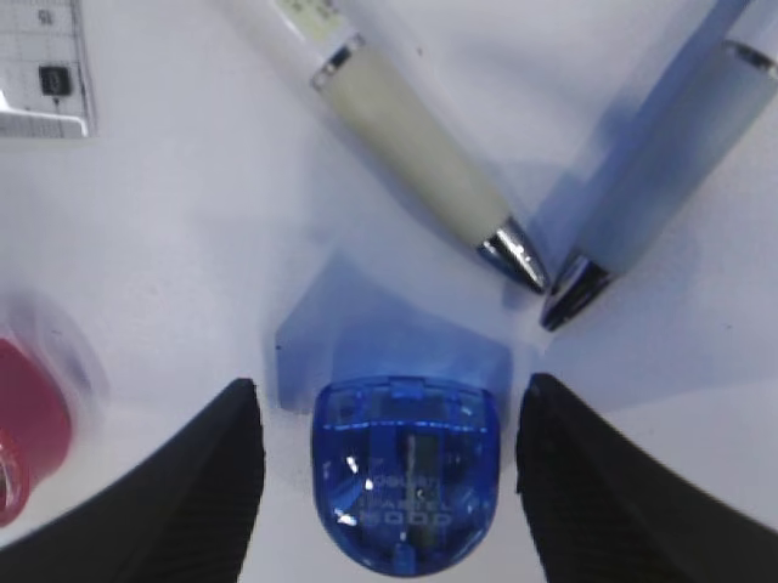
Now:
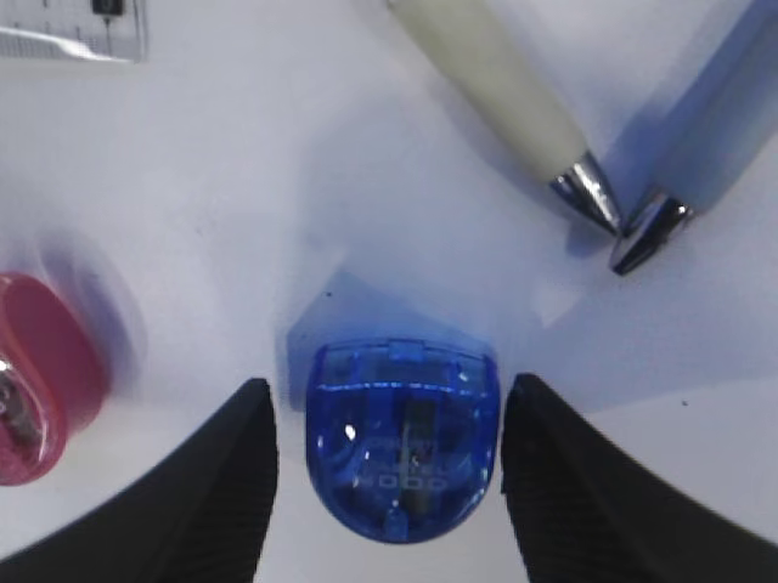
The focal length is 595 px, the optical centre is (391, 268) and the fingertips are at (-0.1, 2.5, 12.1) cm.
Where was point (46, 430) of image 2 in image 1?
[10, 482]
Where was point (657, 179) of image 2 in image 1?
[578, 243]
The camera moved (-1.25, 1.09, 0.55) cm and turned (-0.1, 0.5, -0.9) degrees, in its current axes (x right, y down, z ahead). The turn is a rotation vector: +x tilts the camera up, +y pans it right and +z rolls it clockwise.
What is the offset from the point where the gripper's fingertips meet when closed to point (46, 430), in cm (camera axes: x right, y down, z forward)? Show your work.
In image 1: (10, 482)
Lens distortion: small
Without the rotation = (10, 482) rotated by (0.1, -0.5, 0.9) degrees = (0, 476)
Parallax in x = 0 - 46 = -46 px
Pixels from centre = 0 - 391 = -391 px
Depth = (focal length * move right - pixels from centre * move ahead) / parallax = (595 * (-1.25) - (-391) * 0.55) / (-46) = (-743.75 - (-215.05)) / (-46) = -528.7 / (-46) = 11.5 cm
Right of the camera = (x - centre x) * depth / focal length = (46 - 391) * 11.5 / 595 = -6.7 cm
Down from the camera = (y - centre y) * depth / focal length = (430 - 268) * 11.5 / 595 = 3.1 cm
From the fingertips = (right, down, depth) - fingertips = (-6.7, 3.1, 11.5) - (-0.1, 2.5, 12.1) = (-6.6, 0.6, -0.6) cm
Would the fingertips close on that exact spot? no
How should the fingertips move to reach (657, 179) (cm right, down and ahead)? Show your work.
In image 1: (578, 243)
Lens distortion: small
Without the rotation = (578, 243) rotated by (0.1, -0.5, 0.9) degrees = (573, 245)
Parallax in x = 573 - 657 = -84 px
Pixels from centre = 573 - 391 = 182 px
Depth = (focal length * move right - pixels from centre * move ahead) / parallax = (595 * (-1.25) - 182 * 0.55) / (-84) = (-743.75 - 100.1) / (-84) = -843.85 / (-84) = 10.0 cm
Right of the camera = (x - centre x) * depth / focal length = (657 - 391) * 10.0 / 595 = 4.5 cm
Down from the camera = (y - centre y) * depth / focal length = (179 - 268) * 10.0 / 595 = -1.5 cm
From the fingertips = (right, down, depth) - fingertips = (4.5, -1.5, 10.0) - (-0.1, 2.5, 12.1) = (4.6, -4.0, -2.1) cm
Would the fingertips close on that exact spot? no
